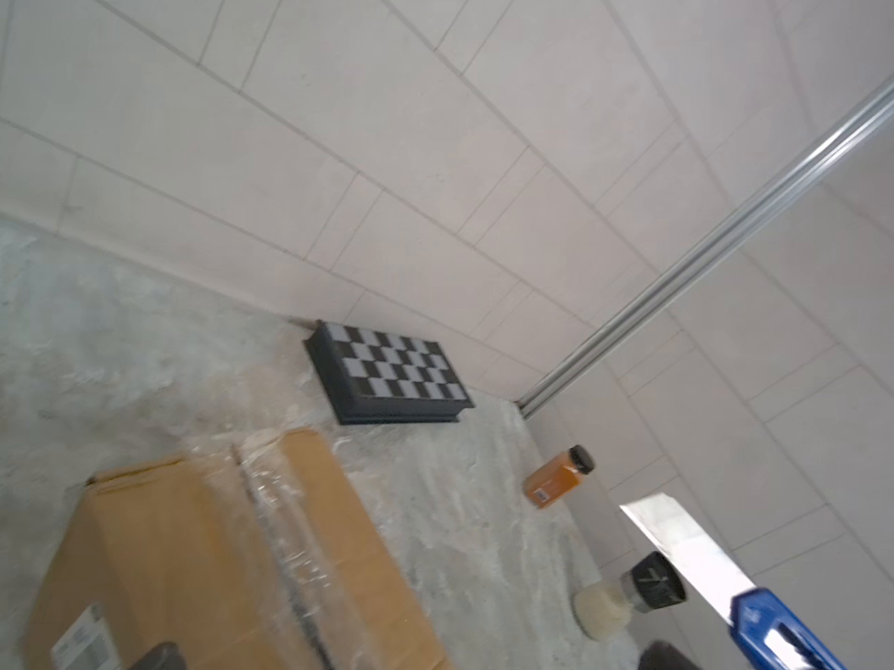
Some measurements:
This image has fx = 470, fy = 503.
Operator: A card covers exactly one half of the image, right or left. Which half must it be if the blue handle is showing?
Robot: Left.
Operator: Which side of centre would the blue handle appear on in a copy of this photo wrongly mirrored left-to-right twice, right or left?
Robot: Right.
